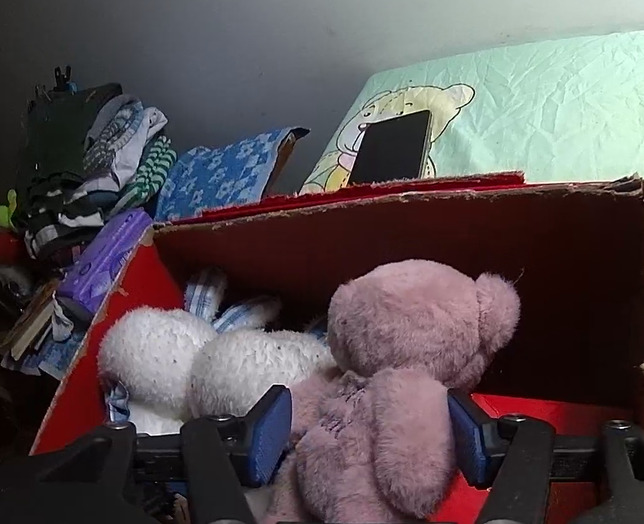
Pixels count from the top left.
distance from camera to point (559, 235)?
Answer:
Somewhere near 16.8cm.
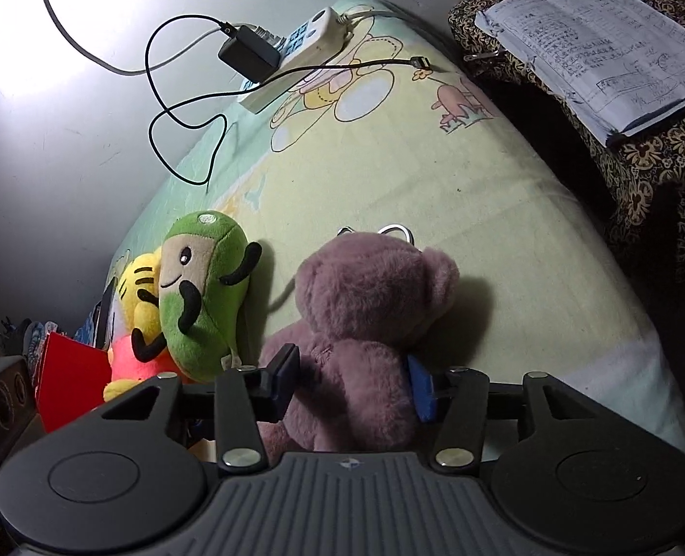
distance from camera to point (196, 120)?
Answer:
Somewhere near 56.2cm.
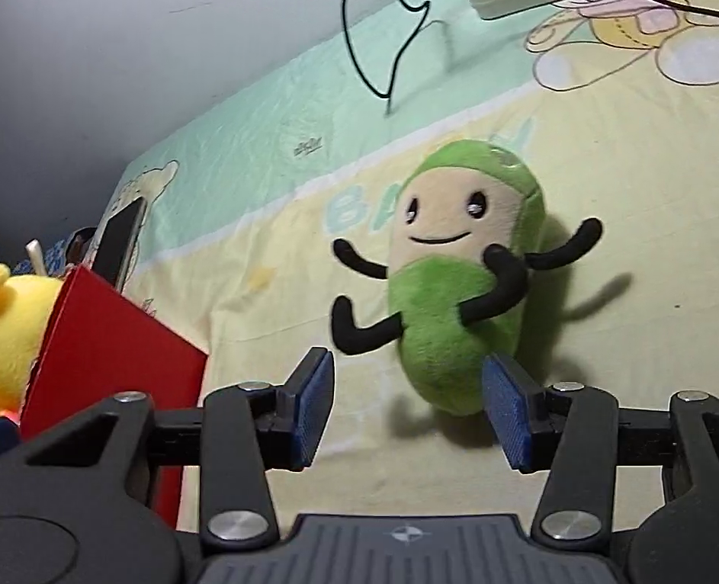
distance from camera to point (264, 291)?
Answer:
Somewhere near 41.8cm.
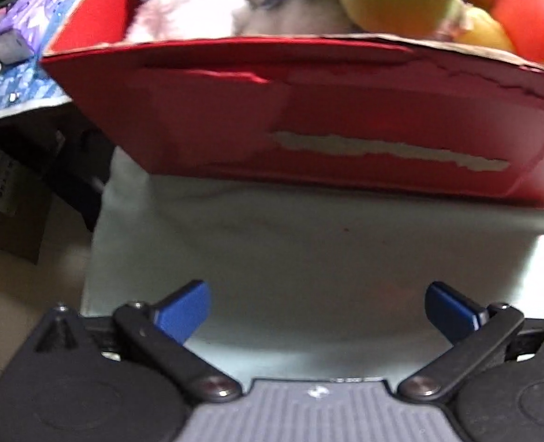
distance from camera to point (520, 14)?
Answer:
Somewhere near 10.7cm.
